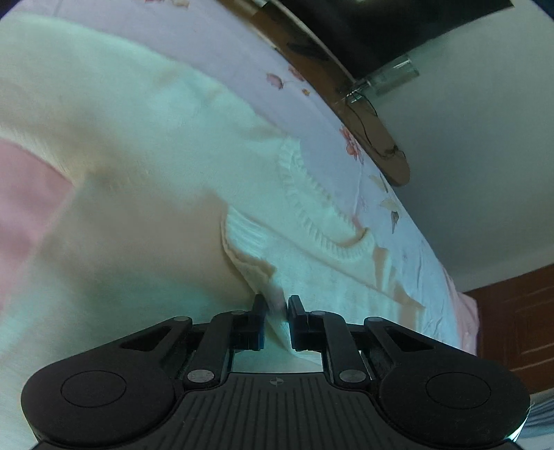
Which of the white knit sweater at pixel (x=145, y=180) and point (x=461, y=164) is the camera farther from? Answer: The more distant is point (x=461, y=164).
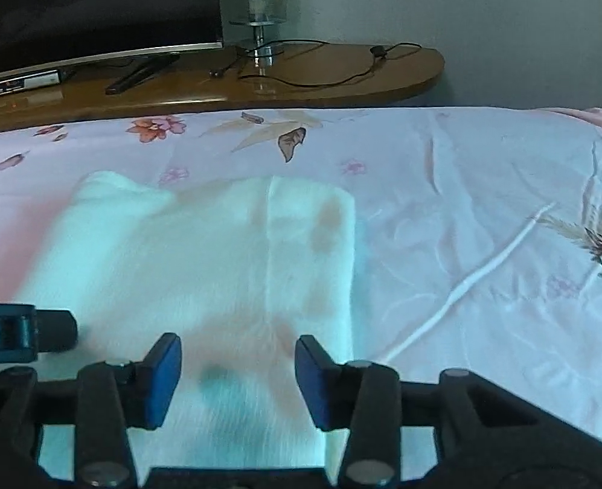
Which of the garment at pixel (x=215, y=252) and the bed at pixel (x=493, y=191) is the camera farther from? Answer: The more distant is the bed.
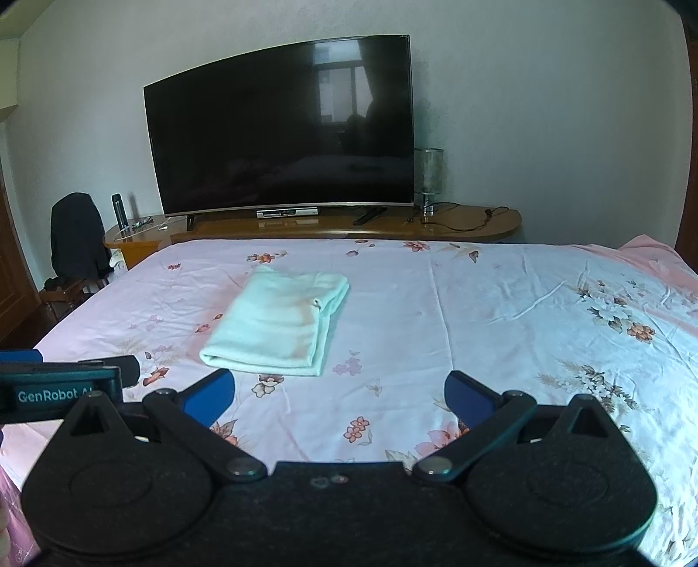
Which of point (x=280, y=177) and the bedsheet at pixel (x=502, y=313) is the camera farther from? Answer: The more distant is point (x=280, y=177).
